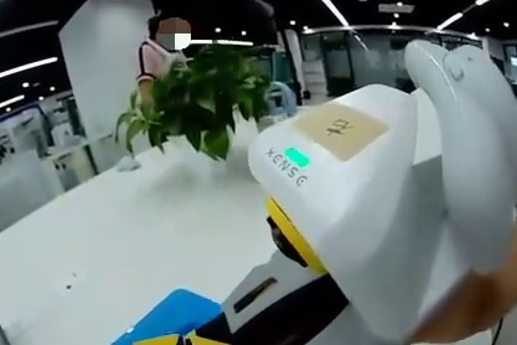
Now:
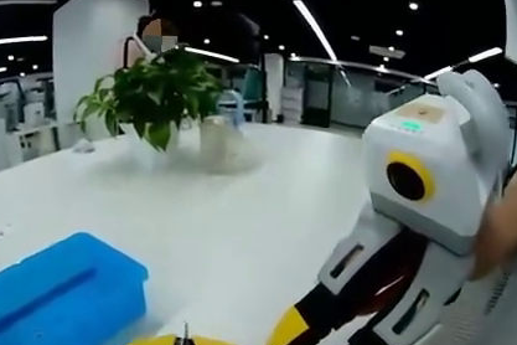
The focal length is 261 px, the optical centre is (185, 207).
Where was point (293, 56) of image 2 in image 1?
[306, 29]
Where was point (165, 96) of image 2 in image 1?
[216, 101]
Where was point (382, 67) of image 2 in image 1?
[394, 24]
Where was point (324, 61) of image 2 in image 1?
[337, 28]
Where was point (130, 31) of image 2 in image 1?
[143, 36]
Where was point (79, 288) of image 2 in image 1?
out of view
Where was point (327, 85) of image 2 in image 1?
[346, 52]
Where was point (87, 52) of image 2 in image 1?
[102, 64]
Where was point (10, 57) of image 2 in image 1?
[25, 84]
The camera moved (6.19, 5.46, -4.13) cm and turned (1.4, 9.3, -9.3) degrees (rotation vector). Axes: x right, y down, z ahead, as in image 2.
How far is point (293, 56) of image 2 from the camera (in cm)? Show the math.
Match in image 1: (306, 29)
Lens distortion: too large to triangulate
Estimated depth ≈ 435.7 cm
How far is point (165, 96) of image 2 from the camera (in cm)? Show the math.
Match in image 1: (216, 101)
Lens distortion: too large to triangulate
Estimated depth ≈ 58.1 cm
